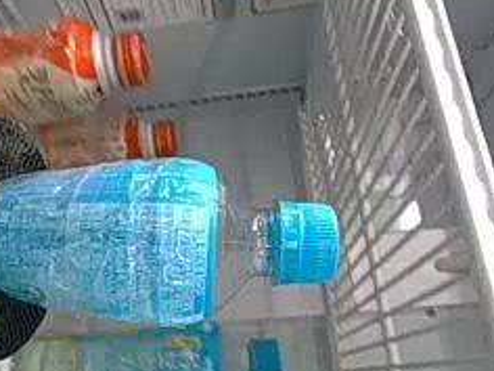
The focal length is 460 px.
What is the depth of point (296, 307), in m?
0.50
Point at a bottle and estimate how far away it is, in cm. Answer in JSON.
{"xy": [40, 74], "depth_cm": 29.2}
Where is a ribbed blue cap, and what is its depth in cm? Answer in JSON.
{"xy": [304, 229], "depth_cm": 15.3}
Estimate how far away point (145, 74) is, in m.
0.32
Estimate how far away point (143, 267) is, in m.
0.14
